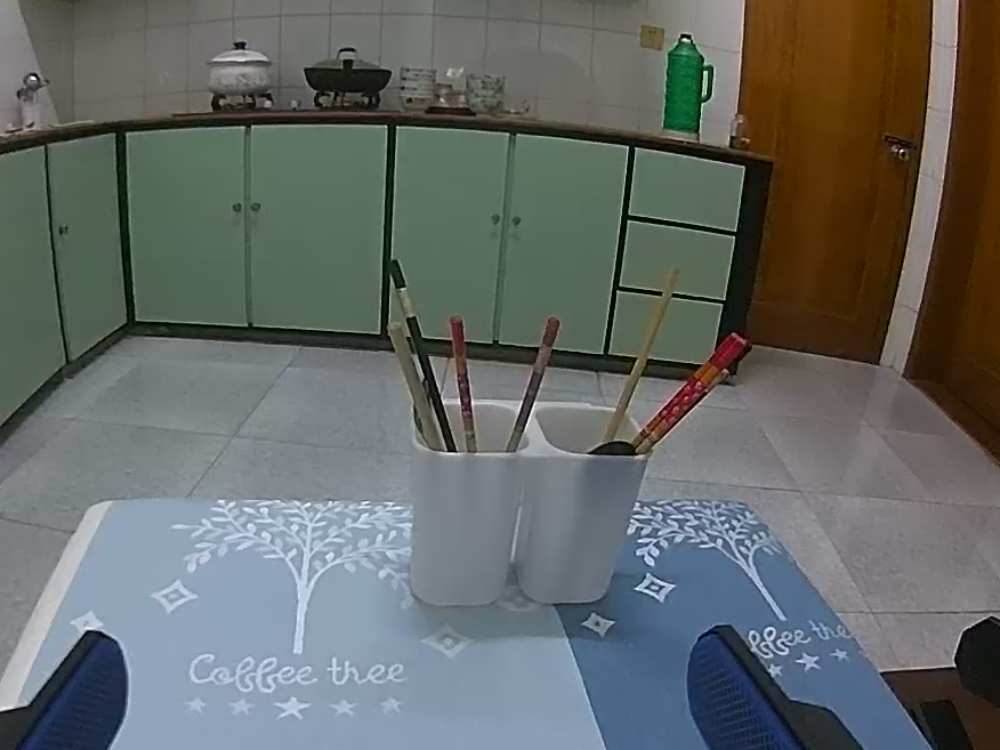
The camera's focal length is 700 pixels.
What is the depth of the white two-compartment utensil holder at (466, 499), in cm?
44.5
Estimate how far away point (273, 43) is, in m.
2.43
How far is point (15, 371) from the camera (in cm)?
173.3
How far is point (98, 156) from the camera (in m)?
2.04
